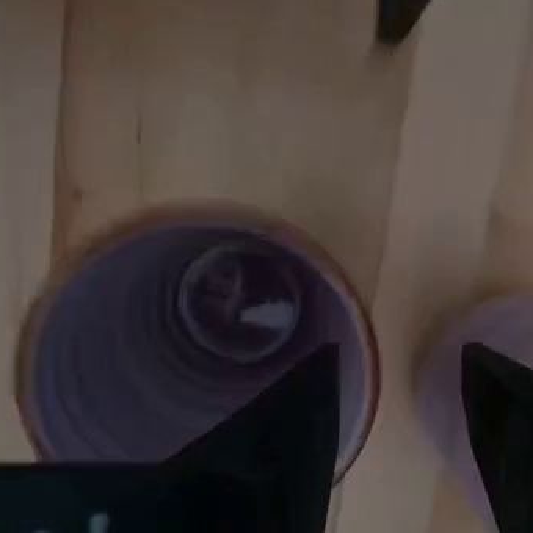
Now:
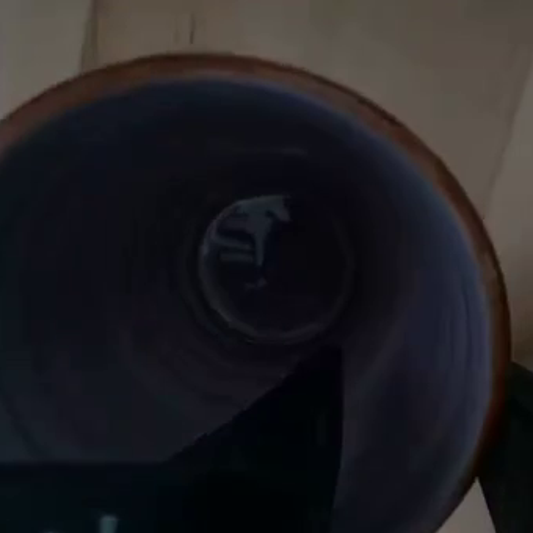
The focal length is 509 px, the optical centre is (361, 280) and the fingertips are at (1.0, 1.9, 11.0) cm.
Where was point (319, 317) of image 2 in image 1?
[278, 338]
